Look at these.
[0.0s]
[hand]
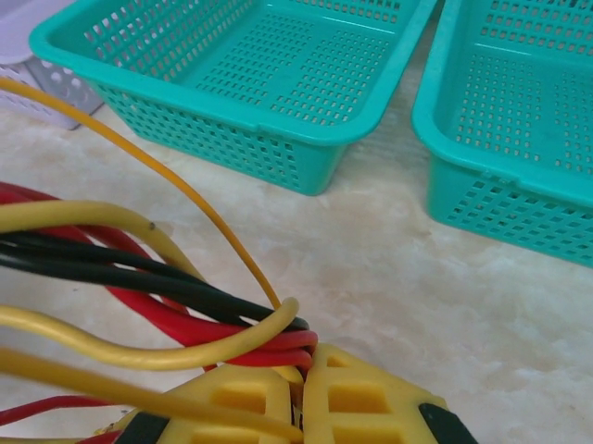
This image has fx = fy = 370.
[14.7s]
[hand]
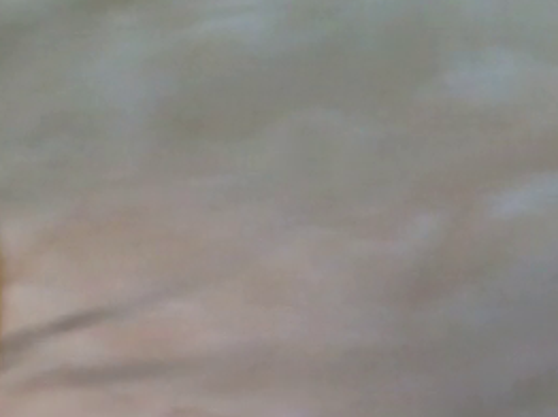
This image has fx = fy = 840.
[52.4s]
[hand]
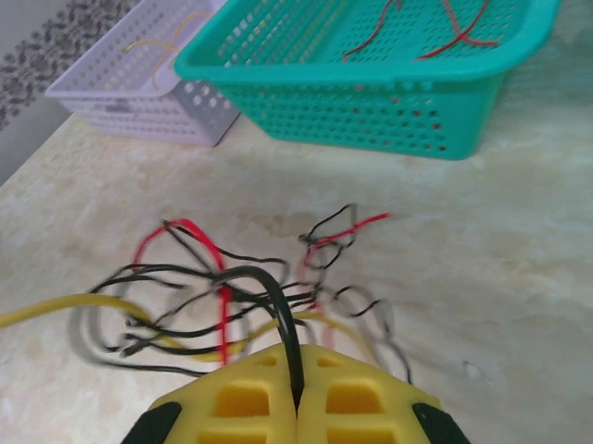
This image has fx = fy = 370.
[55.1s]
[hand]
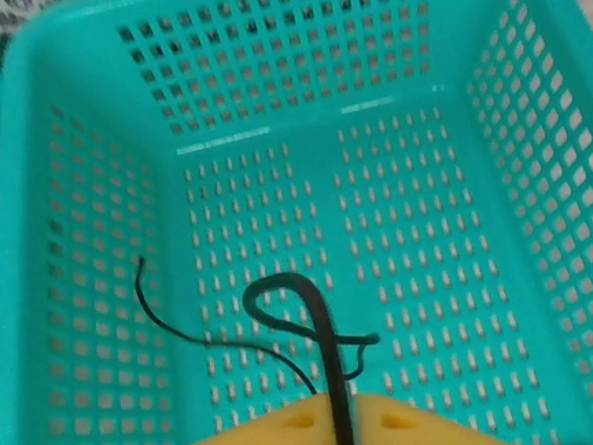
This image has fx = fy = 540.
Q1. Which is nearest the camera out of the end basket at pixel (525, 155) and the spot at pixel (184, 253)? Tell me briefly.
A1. The end basket at pixel (525, 155), I think.

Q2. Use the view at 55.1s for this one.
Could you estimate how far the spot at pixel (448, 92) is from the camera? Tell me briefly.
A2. Somewhere near 13.1 inches.

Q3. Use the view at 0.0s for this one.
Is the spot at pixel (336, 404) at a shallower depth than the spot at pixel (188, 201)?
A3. Yep.

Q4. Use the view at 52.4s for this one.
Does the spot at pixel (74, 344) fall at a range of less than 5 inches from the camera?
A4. Nope.

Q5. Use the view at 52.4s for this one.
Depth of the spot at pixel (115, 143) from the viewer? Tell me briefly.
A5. Roughly 19.2 inches.

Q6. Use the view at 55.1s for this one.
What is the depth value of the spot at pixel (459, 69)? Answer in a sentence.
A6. The camera is 12.6 inches from the spot at pixel (459, 69).

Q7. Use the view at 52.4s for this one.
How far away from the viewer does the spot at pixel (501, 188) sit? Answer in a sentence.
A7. The camera is 9.6 inches from the spot at pixel (501, 188).

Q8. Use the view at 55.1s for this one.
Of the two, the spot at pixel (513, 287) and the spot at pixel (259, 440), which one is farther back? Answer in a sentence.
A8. The more distant is the spot at pixel (513, 287).

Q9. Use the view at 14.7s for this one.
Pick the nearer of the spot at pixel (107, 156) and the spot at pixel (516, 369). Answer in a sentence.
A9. The spot at pixel (516, 369) is nearer the lens.

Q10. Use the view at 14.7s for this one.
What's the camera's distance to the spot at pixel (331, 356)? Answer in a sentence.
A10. The camera is 6.9 inches from the spot at pixel (331, 356).

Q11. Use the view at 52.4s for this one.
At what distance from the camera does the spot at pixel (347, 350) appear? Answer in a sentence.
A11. It's about 8.7 inches away.

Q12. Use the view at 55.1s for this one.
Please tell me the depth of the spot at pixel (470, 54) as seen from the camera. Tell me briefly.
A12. Estimated at 12.0 inches.

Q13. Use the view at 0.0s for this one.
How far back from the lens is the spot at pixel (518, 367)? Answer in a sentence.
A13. It's about 9.2 inches away.

